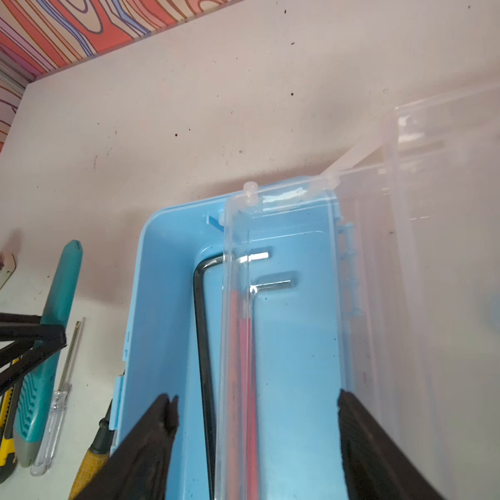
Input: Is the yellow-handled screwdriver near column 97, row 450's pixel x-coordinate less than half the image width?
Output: yes
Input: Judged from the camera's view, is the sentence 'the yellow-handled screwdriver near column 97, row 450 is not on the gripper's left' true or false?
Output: false
